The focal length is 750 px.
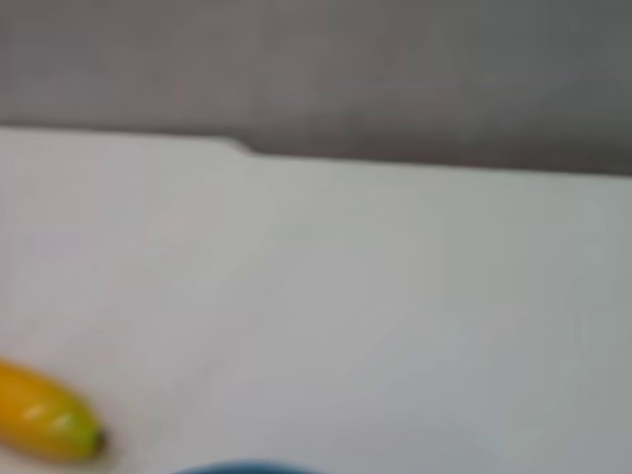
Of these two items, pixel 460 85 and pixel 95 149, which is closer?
pixel 460 85

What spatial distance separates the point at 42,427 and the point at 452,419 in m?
0.199

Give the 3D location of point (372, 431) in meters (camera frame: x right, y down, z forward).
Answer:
(0.027, 0.094, 0.366)

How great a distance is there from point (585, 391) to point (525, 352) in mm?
37

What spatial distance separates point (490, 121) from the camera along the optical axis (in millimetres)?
555

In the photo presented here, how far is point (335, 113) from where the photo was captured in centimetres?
61.4

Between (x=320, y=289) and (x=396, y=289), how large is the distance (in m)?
0.048

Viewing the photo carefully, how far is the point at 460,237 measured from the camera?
0.482 metres

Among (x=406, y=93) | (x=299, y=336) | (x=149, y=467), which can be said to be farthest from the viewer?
(x=406, y=93)

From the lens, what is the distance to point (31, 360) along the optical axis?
0.463m

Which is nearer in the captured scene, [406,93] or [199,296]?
[199,296]

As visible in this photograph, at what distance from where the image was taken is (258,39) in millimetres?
606

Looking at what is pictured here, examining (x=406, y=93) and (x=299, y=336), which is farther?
(x=406, y=93)

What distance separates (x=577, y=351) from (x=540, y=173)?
17.8cm

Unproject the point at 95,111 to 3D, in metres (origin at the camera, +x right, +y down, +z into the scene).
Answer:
(-0.215, -0.123, 0.743)

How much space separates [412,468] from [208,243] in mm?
245

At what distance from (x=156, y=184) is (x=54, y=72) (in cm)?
20.2

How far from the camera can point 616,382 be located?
0.362 meters

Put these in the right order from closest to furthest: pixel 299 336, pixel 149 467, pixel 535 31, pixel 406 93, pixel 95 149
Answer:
pixel 149 467 → pixel 299 336 → pixel 535 31 → pixel 406 93 → pixel 95 149

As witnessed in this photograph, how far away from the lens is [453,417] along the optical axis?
1.194 feet

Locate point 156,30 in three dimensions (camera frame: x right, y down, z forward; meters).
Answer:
(-0.137, -0.177, 0.649)

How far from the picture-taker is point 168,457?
37.9 centimetres

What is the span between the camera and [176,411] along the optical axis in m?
0.404
